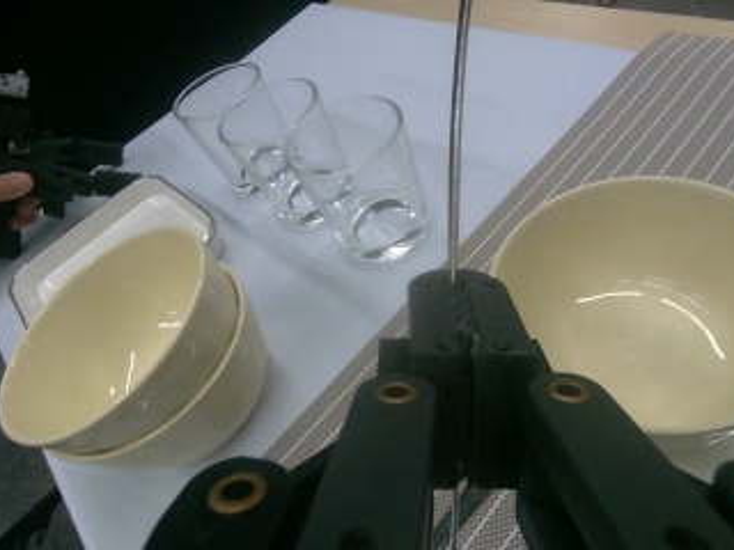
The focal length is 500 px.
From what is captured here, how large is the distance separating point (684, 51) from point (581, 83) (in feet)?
0.262

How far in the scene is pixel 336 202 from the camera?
291 mm

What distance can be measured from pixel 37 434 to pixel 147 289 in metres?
0.092

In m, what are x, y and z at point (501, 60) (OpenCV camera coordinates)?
(0.120, -0.192, 0.436)

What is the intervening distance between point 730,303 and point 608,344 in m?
0.055

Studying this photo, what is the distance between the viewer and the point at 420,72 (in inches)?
18.43

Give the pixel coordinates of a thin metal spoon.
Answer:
[455,140]

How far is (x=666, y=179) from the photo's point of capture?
21.2cm

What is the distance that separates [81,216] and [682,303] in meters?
0.517

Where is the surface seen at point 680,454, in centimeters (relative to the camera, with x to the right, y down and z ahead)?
(13.6, 7.8, 20.5)

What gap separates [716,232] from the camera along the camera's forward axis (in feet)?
0.679

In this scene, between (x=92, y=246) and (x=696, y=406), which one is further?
(x=92, y=246)

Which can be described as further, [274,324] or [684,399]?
[274,324]

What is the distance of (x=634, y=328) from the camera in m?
0.233

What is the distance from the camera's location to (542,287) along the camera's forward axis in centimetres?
23.7

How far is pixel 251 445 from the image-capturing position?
0.284 metres

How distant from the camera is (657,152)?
0.312m

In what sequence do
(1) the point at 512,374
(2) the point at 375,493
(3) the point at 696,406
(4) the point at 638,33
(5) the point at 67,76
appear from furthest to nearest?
(5) the point at 67,76, (4) the point at 638,33, (3) the point at 696,406, (1) the point at 512,374, (2) the point at 375,493
